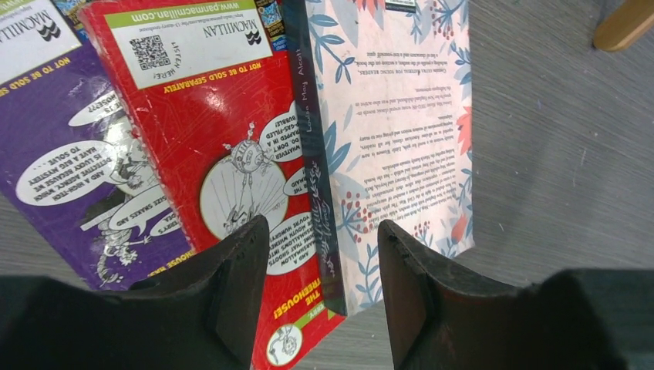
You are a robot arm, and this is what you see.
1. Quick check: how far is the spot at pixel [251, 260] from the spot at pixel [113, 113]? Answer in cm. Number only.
11.4
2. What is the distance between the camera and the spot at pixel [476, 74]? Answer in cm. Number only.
26.3
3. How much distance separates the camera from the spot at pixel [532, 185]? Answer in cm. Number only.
30.5
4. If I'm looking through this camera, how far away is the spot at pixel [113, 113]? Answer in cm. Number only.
16.5
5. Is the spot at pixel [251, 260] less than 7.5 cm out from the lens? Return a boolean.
false
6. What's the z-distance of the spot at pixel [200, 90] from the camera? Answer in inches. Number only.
5.8
